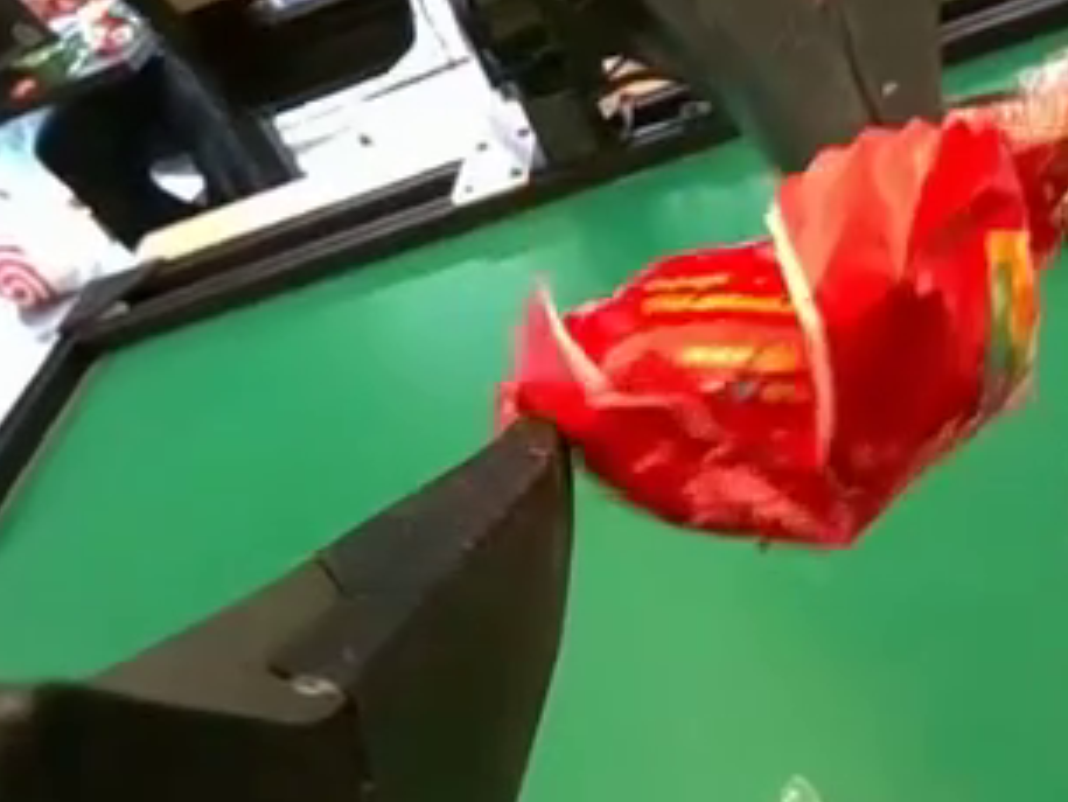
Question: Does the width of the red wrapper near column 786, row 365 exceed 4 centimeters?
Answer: No

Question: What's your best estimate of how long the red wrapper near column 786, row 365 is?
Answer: around 4.2 centimeters

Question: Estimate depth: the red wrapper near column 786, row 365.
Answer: The depth is 9.6 centimeters.

